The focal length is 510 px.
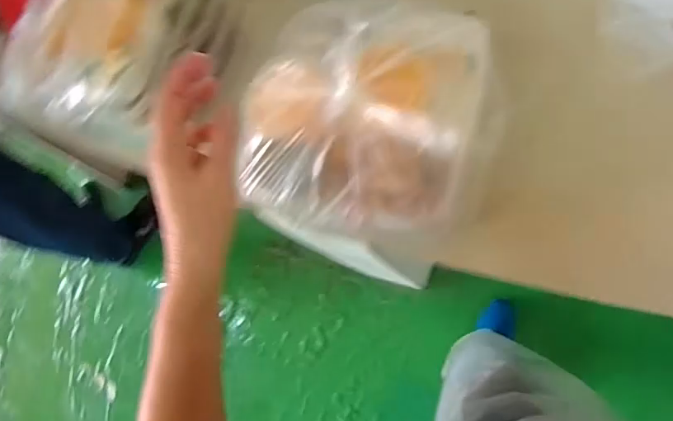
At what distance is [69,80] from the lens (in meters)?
0.509

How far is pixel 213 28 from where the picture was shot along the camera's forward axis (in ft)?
2.053

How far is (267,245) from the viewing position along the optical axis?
145.0 centimetres

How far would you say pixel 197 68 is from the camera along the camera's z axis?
356 mm

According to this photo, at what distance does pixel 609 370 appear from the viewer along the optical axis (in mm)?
1057

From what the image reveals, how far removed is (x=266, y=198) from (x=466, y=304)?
0.963 m

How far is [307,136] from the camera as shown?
45.8 cm

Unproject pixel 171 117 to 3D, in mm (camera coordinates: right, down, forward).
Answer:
(-112, -57, 320)

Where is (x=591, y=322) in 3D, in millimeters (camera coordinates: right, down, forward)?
(581, 275, 1060)

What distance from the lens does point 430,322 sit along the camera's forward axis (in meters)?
1.307

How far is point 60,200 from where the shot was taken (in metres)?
1.707

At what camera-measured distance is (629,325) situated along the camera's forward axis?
1.028 meters

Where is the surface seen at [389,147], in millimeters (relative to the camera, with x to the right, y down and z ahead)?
(46, -55, 437)
